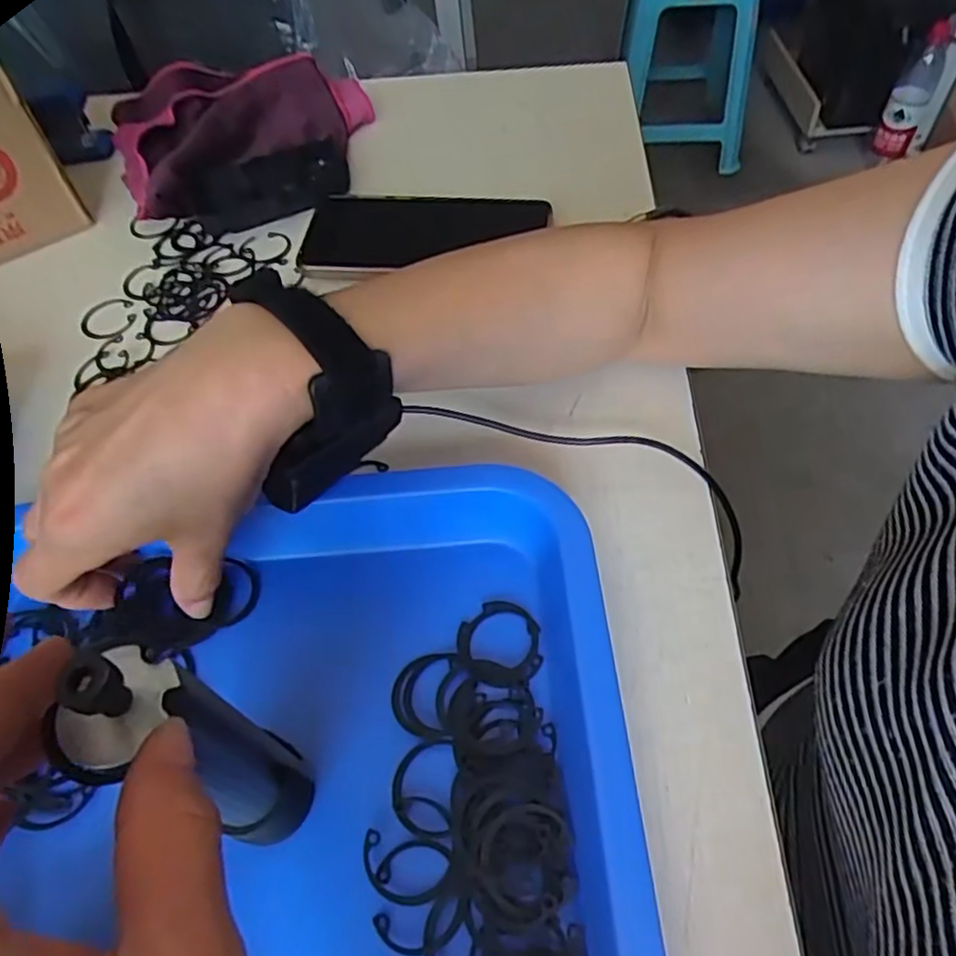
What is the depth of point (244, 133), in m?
0.509
